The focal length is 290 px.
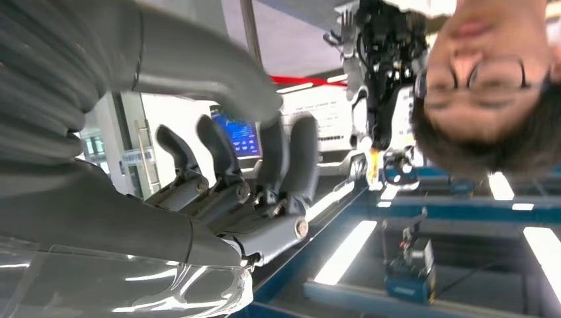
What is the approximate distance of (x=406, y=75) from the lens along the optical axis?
1.807m

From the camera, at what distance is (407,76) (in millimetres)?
1807

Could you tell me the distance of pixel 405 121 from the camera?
1.720 meters

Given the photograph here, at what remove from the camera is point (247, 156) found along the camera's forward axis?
8.863 metres
